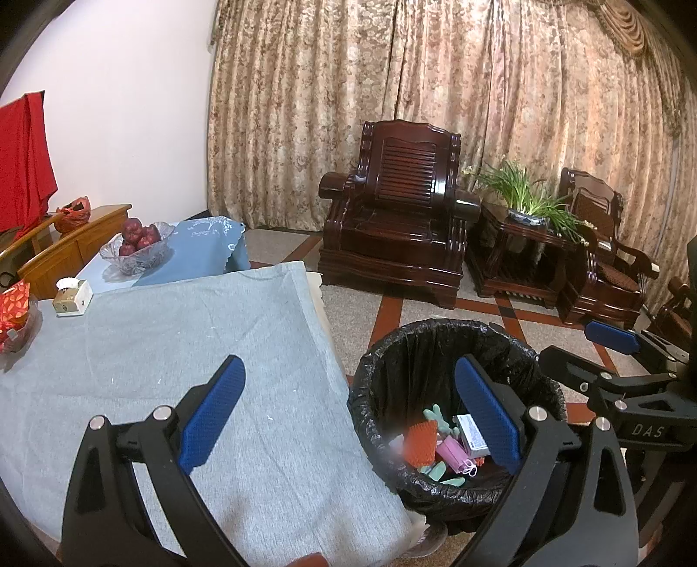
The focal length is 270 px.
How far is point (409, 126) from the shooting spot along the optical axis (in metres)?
1.639

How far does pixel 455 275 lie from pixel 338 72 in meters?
1.790

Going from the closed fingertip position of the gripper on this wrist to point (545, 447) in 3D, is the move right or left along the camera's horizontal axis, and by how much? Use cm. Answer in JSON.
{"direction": "right", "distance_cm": 5.4}

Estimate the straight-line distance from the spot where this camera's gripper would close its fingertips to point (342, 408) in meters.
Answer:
0.230

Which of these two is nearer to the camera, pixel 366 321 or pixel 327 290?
pixel 366 321

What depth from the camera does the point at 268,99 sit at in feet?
5.959

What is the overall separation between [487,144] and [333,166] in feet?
4.068

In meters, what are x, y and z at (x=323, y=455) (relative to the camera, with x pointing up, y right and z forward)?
(-0.201, -0.032, 0.275)

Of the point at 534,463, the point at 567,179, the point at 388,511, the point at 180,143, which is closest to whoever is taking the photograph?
the point at 534,463

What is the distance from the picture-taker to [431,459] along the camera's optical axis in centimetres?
38.6

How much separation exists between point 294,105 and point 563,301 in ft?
8.295

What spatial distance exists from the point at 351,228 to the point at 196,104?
2.018 metres

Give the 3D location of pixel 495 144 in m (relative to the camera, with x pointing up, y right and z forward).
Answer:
(1.037, 1.056, 1.542)

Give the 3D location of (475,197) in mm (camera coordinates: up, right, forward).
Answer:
(453, 632, 1203)

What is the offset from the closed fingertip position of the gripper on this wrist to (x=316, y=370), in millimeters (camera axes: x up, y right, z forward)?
(-87, -49, 246)

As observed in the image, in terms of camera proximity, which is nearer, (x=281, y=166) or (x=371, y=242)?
(x=371, y=242)

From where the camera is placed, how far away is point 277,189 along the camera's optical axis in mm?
2214

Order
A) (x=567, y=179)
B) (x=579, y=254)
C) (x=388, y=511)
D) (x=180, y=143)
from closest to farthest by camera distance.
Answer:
(x=388, y=511), (x=579, y=254), (x=567, y=179), (x=180, y=143)

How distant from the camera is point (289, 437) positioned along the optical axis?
0.292 meters

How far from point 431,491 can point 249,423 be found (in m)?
0.238

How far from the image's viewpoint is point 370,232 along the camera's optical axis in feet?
4.513

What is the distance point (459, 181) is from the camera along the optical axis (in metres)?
1.694

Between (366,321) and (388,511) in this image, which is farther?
(366,321)

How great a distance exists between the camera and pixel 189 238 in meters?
0.834

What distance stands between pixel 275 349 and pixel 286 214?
6.858 feet

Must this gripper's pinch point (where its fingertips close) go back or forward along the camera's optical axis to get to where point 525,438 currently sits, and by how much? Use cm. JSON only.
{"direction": "back", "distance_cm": 7.2}

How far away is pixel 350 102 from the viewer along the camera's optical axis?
172.1 centimetres
